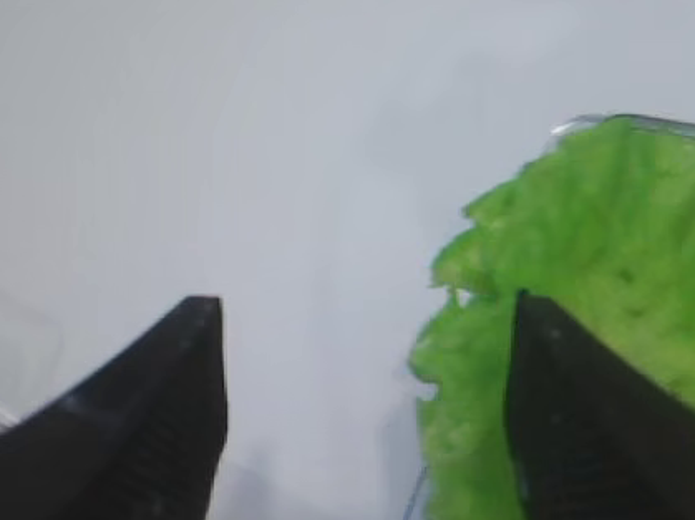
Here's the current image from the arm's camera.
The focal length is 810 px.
Measured from the camera, the lettuce located at 660,315 is 7.1 inches away.
The camera is separated from point 442,426 by 5.9 inches.
Point 354,404 lies at roughly 10.8 inches from the camera.
Looking through the camera, point 118,424 is about 3.2 inches away.
The camera sees point 682,113 at a depth of 10.4 inches.
From the lens, point 143,14 is about 16.3 inches away.
